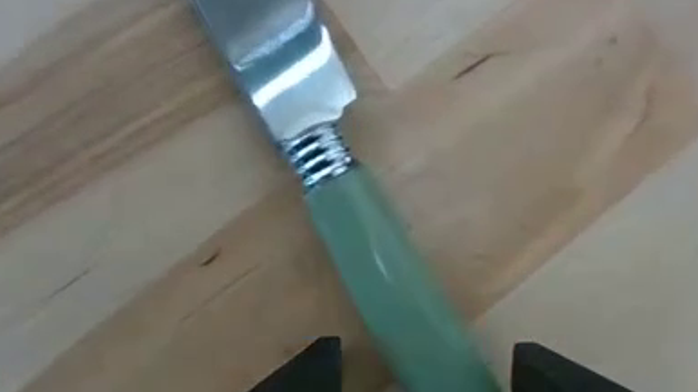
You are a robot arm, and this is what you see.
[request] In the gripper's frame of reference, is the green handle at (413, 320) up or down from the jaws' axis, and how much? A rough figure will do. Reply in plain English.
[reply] The vertical component of the green handle at (413, 320)'s offset from the gripper axis, in the wrist image, is 1 centimeter up.
